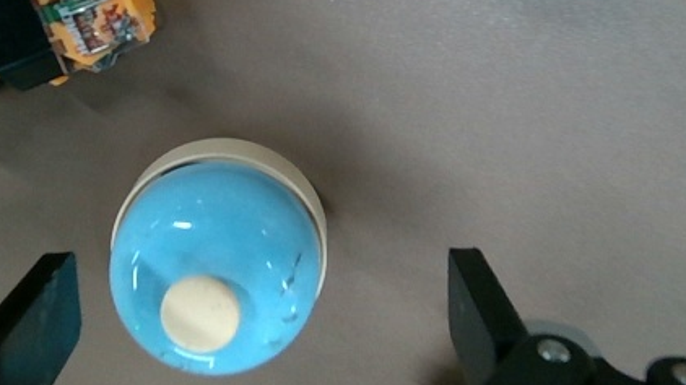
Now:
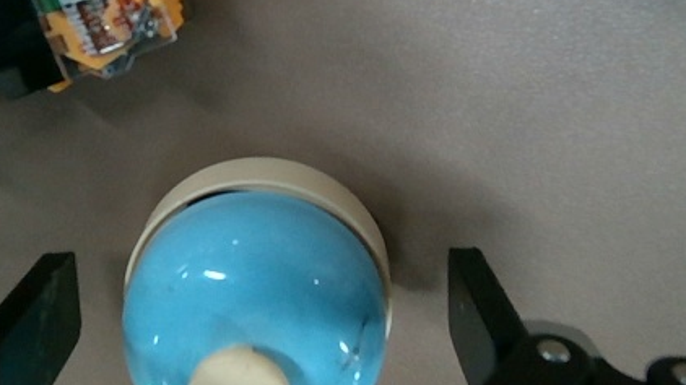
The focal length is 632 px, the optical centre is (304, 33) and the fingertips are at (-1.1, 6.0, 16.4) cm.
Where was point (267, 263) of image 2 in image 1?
[223, 216]
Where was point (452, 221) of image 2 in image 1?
[376, 186]
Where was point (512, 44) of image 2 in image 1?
[417, 43]
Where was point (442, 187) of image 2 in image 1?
[367, 158]
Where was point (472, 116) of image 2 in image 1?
[388, 100]
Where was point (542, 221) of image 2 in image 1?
[446, 184]
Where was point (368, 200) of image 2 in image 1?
[307, 171]
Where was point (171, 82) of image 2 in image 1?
[147, 77]
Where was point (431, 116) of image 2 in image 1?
[355, 101]
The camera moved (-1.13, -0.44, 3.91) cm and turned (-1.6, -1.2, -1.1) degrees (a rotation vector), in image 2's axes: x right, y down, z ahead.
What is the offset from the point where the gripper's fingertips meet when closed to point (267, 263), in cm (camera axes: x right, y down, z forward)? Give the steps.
Same point in image 1: (223, 216)
Lens distortion: small
Without the rotation = (223, 216) rotated by (1.6, 1.2, 1.1) degrees = (234, 195)
Shift in y = 195 − 263 = -68 px
Pixels from centre = 195 − 33 = 162 px
Depth = (focal length × move down − pixels from centre × move ahead) ÷ shift = (632 × (-0.44) − 162 × 3.91) ÷ (-68) = (-278.08 − 633.42) ÷ (-68) = -911.5 ÷ (-68) = 13.4 cm
Right of the camera = (x − centre x) × depth ÷ focal length = (267 − 304) × 13.4 ÷ 632 = -0.8 cm
Down from the camera = (y − centre y) × depth ÷ focal length = (263 − 33) × 13.4 ÷ 632 = 4.9 cm
From the fingertips = (right, down, depth) − fingertips = (-0.8, 4.9, 13.4) − (-1.1, 6.0, 16.4) = (0.3, -1.1, -3.0) cm
Is that point where the fingertips would close? maybe
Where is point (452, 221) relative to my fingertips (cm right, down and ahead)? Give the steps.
Same point in image 1: (376, 186)
Lens distortion: small
Without the rotation = (376, 186) rotated by (1.6, 1.2, 1.1) degrees = (386, 169)
Shift in x = 386 − 452 = -66 px
Pixels from centre = 386 − 304 = 82 px
Depth = (focal length × move right − pixels from centre × move ahead) ÷ shift = (632 × (-1.13) − 82 × 3.91) ÷ (-66) = (-714.16 − 320.62) ÷ (-66) = -1034.78 ÷ (-66) = 15.7 cm
Right of the camera = (x − centre x) × depth ÷ focal length = (452 − 304) × 15.7 ÷ 632 = 3.7 cm
Down from the camera = (y − centre y) × depth ÷ focal length = (221 − 33) × 15.7 ÷ 632 = 4.7 cm
From the fingertips = (right, down, depth) − fingertips = (3.7, 4.7, 15.7) − (-1.1, 6.0, 16.4) = (4.8, -1.3, -0.7) cm
Is that point where the fingertips would close? maybe
